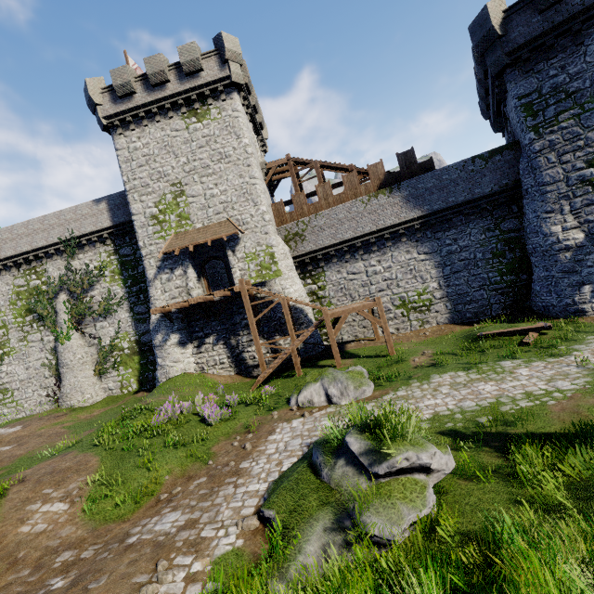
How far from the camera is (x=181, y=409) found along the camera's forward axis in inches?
554

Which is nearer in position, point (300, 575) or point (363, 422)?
point (300, 575)

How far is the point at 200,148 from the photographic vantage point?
21.3 m

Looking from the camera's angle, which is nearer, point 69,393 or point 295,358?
point 295,358

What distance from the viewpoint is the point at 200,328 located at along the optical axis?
2173cm

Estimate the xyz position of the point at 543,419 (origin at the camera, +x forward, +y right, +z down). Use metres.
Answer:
(7.43, 6.16, 3.05)

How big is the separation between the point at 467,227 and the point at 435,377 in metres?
12.0

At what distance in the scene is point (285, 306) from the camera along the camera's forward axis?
1875 cm

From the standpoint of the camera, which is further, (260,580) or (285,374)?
(285,374)

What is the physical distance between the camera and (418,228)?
20.0 metres

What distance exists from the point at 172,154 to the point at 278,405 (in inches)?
747

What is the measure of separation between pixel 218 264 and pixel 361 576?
27590 mm

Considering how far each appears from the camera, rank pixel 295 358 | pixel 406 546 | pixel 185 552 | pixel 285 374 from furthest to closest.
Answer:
pixel 285 374 → pixel 295 358 → pixel 185 552 → pixel 406 546

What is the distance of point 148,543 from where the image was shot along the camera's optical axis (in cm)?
629

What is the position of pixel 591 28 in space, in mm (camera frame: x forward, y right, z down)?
(14219, 14108, -12864)

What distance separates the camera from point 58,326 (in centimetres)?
2478

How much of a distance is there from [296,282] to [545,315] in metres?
14.8

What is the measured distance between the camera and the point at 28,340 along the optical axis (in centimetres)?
2564

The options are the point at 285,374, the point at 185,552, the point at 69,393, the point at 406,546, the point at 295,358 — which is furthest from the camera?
the point at 69,393

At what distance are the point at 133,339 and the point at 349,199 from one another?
2076cm

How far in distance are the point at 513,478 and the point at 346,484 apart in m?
3.24

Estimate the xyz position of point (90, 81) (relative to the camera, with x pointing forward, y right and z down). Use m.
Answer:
(21.11, -14.68, -15.34)

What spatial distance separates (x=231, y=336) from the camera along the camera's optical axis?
2122cm
